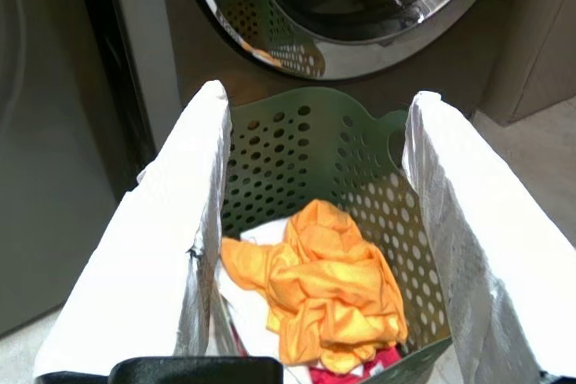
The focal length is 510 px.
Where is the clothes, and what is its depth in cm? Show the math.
Location: (319, 289)
Edges: (285, 227), (359, 363)
Apparent span = sqrt((359 - 285)^2 + (363 - 227)^2) = 155 px
Actual span: about 20.8 cm
Distance = focal length * actual span / apparent span = 510 * 20.8 / 155 = 68.4 cm
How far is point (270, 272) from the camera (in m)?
0.68
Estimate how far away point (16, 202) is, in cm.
62.8
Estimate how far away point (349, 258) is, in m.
0.69
